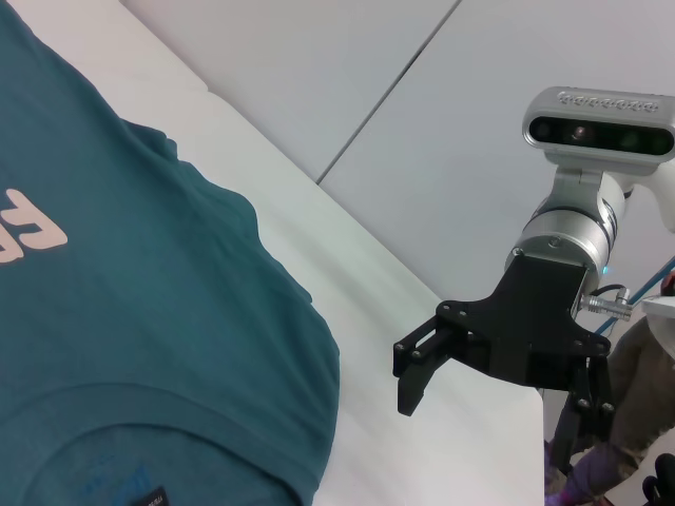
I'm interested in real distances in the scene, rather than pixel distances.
point x=147, y=465 to point x=131, y=365 dist - 6.2 cm.
estimated 3D distance, point x=534, y=381 to point x=519, y=100 - 51.5 cm.
camera range to point x=147, y=465 - 28.7 cm.
front-most of point x=534, y=381, point x=370, y=159 - Point x=534, y=381.
estimated depth of point x=468, y=226 - 83.1 cm.
point x=519, y=100 depth estimate - 78.4 cm.
point x=131, y=365 camera range - 33.3 cm.
depth at point x=355, y=117 - 84.2 cm.
